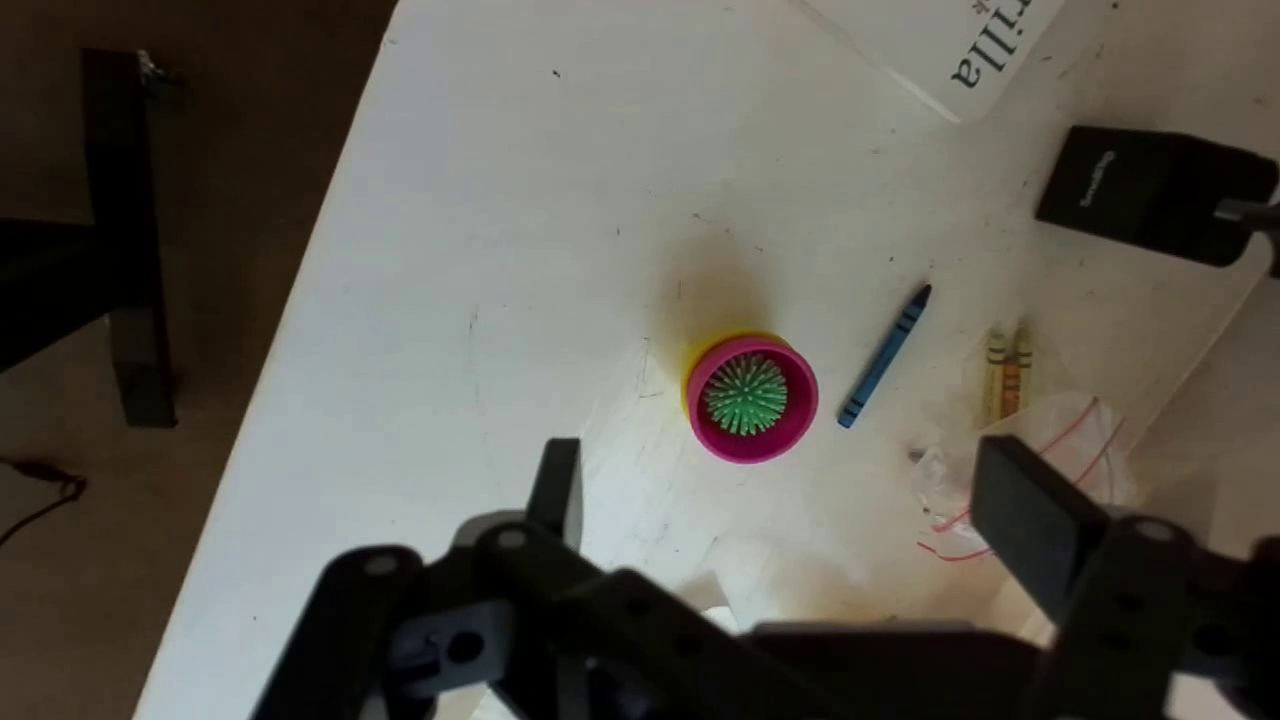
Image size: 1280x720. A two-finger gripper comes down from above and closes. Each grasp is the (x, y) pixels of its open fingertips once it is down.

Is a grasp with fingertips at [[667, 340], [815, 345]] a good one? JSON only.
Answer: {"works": true}

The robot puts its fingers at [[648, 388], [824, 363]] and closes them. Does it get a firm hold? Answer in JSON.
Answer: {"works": true}

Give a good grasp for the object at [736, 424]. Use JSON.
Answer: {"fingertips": [[667, 423], [803, 326]]}

